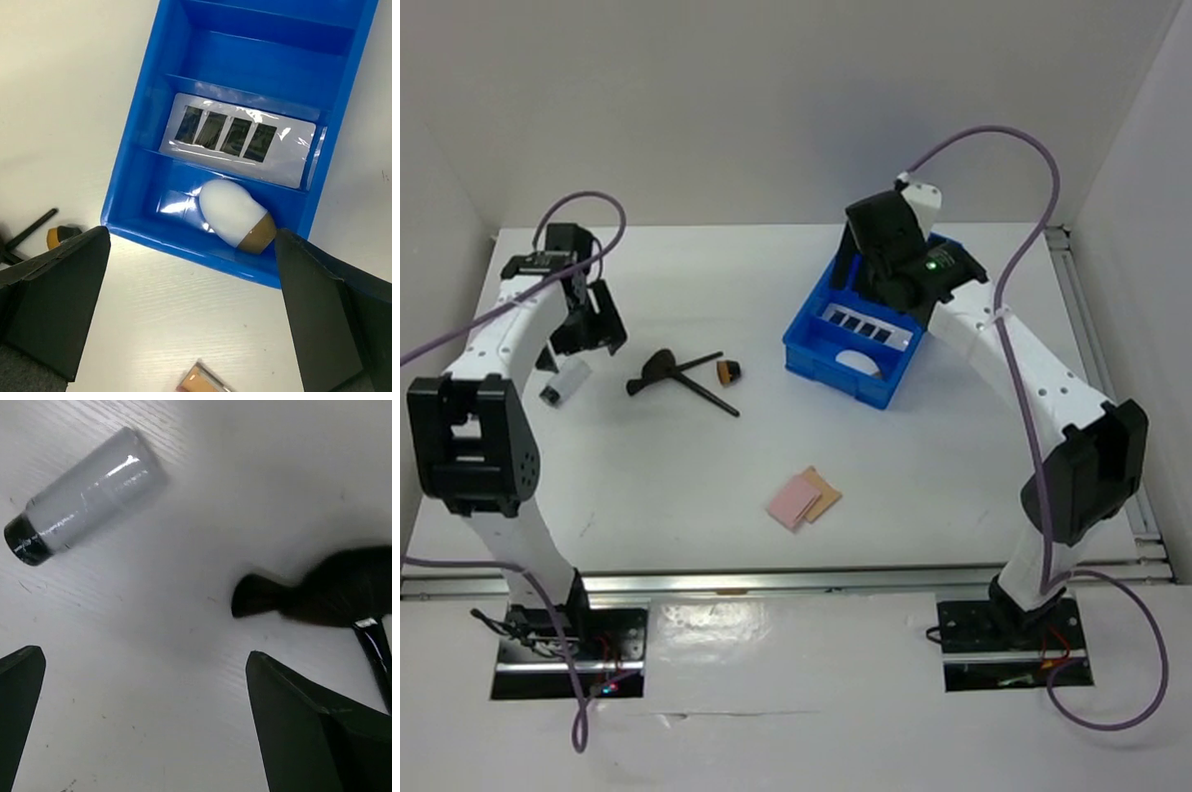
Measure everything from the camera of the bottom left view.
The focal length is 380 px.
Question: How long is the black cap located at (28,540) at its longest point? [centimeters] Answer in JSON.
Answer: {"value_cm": 2.7}

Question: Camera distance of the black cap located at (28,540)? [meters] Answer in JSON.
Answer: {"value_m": 0.207}

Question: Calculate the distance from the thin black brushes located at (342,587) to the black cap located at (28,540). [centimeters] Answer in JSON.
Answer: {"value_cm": 17.6}

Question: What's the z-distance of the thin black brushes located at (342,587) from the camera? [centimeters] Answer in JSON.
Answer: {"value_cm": 20.9}

